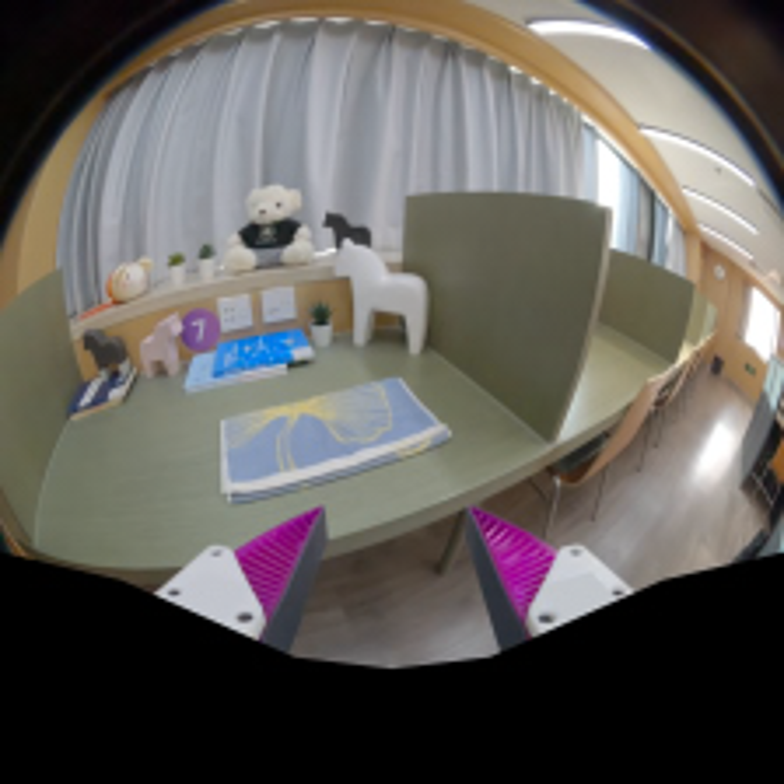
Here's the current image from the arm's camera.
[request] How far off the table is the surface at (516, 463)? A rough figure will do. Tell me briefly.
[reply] The surface at (516, 463) is 0.00 meters above the table.
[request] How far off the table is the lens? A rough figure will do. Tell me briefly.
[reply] The lens's height over the table is 0.33 meters.
